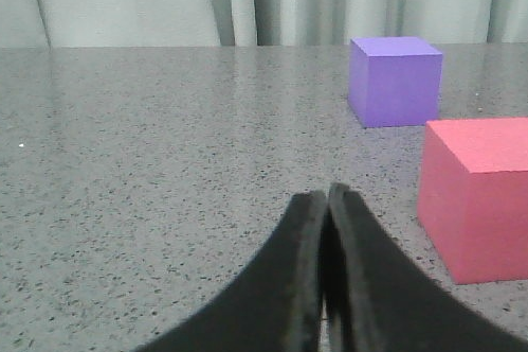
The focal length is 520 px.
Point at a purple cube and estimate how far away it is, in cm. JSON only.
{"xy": [395, 71], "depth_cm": 39.9}
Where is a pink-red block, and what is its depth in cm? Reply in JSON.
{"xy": [506, 192], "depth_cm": 22.8}
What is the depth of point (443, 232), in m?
0.257
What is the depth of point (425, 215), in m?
0.280
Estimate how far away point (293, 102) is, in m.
0.463
